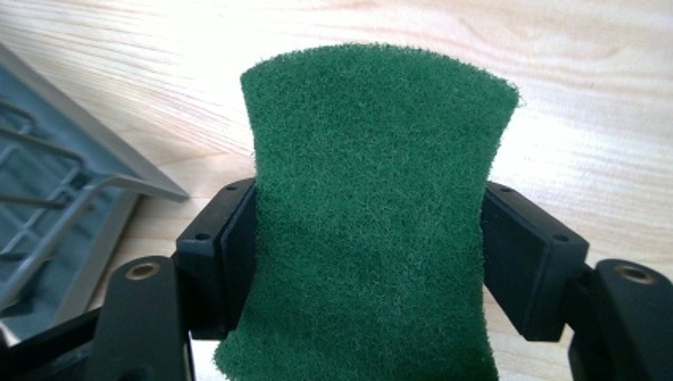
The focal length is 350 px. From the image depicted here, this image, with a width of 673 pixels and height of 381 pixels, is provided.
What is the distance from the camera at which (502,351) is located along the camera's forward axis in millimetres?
153

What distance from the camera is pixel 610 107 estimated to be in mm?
164

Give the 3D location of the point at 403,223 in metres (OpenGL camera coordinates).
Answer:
(0.016, -0.008, -0.083)

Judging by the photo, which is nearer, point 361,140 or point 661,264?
point 361,140

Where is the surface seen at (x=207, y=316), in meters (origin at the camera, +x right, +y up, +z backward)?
(-0.026, -0.026, -0.071)

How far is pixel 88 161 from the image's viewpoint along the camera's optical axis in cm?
13.3

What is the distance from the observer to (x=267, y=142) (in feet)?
0.287

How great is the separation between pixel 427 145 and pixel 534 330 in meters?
0.046

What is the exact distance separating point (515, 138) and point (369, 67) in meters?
0.113

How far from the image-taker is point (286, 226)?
0.285 feet

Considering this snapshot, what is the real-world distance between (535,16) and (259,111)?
16.4 cm

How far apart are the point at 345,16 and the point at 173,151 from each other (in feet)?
0.369

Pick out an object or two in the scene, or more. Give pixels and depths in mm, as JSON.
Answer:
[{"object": "sponge", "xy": [369, 213], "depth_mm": 83}]

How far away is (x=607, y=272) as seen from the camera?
2.48 inches

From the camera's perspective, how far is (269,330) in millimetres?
86

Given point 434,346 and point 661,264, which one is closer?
point 434,346

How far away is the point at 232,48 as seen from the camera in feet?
0.594

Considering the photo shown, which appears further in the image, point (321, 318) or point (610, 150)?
point (610, 150)
